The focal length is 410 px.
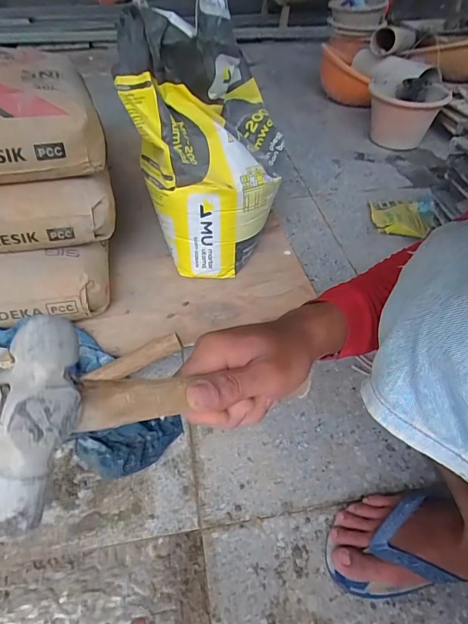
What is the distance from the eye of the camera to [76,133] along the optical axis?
654 millimetres

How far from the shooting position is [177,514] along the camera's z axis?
56.1 cm

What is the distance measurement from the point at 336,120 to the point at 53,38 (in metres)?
1.549

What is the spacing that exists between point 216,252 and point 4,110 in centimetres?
42.4

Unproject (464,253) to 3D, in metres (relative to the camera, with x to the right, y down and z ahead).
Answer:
(0.139, -0.036, 0.248)

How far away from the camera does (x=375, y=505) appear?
54.1 cm

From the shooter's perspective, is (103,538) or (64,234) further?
(64,234)

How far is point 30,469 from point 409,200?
1.089 meters

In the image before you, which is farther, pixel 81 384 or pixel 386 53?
pixel 386 53

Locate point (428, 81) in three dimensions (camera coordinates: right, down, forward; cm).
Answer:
(59.7, -70.8, 125.9)

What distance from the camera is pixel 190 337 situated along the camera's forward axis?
756 millimetres

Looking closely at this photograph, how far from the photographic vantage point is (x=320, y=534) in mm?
544

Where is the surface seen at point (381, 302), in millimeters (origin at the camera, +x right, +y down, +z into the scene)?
(145, -10, 402)

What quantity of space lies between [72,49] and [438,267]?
2373mm

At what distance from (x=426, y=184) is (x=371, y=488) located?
91.4cm

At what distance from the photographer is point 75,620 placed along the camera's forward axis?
489 millimetres

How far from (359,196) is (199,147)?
0.542 m

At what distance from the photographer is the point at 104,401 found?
0.707 feet

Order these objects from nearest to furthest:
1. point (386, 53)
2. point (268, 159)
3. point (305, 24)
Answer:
point (268, 159) < point (386, 53) < point (305, 24)

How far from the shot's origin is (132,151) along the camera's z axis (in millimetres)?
1179

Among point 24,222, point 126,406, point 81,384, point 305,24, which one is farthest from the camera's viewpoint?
point 305,24

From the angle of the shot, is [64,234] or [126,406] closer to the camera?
[126,406]

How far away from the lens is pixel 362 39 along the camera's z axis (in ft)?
5.588
